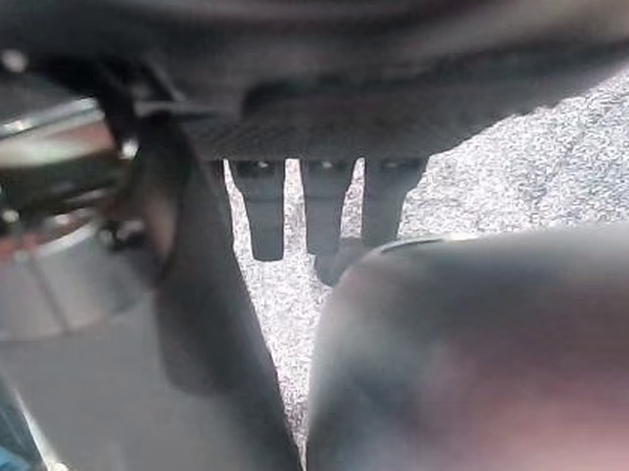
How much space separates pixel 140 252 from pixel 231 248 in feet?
0.070

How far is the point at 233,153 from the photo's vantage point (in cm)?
8.3

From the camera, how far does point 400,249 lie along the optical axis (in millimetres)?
104

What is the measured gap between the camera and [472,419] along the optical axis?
7.1 centimetres

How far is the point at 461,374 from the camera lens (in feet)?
0.246

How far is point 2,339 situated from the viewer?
4.9 centimetres

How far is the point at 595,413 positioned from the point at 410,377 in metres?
0.027

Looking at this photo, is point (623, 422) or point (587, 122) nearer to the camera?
point (623, 422)

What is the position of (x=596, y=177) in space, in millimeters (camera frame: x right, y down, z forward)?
(373, -74, 642)

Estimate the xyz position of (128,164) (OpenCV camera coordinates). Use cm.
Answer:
(-2.1, -0.8, 5.1)

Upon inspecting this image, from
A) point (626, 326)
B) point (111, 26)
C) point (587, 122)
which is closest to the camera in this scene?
point (111, 26)

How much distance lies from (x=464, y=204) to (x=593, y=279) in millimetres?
603

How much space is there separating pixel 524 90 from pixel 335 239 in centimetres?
8.3

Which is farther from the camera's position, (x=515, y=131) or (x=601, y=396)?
(x=515, y=131)

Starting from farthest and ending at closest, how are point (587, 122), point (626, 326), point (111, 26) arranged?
point (587, 122), point (626, 326), point (111, 26)

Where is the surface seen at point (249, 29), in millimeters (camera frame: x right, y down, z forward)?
(-7, -21, 49)

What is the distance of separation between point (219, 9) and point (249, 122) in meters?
0.022

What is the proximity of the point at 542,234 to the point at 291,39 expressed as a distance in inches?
2.40

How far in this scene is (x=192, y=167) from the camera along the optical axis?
62 mm

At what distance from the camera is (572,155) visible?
2.109 ft

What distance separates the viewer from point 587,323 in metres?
0.071

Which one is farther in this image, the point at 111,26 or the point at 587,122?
the point at 587,122

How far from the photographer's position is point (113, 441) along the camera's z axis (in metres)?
0.060
